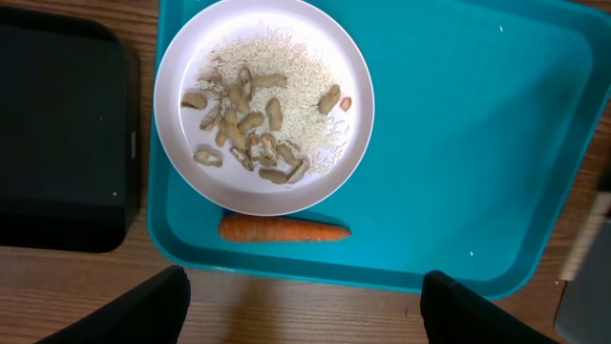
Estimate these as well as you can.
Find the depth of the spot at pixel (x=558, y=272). 365 mm
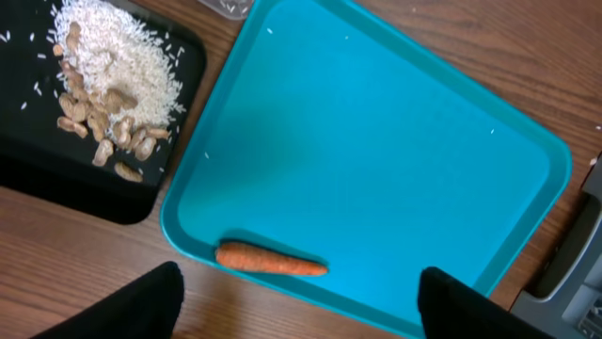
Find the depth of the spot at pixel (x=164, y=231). 317 mm
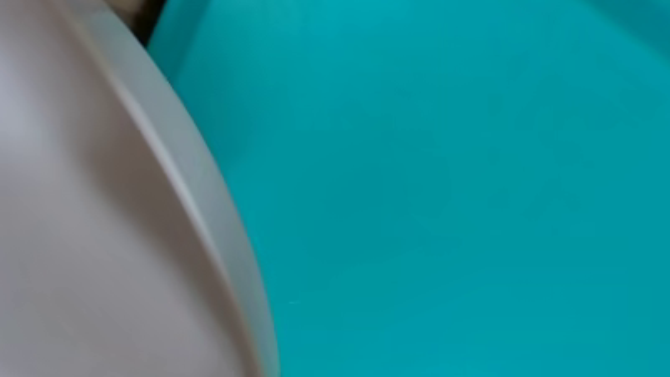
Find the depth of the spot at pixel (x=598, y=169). 263 mm
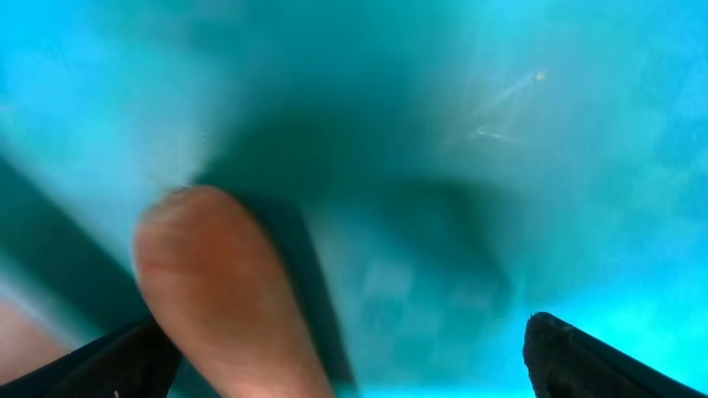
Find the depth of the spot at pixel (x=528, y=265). 103 mm
